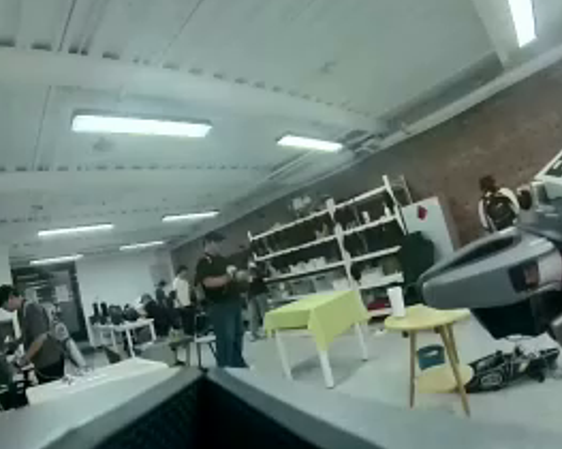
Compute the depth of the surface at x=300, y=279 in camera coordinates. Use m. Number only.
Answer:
5.60
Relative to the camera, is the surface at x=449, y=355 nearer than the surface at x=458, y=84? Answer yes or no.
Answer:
yes
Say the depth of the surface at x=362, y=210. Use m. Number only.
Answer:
4.85
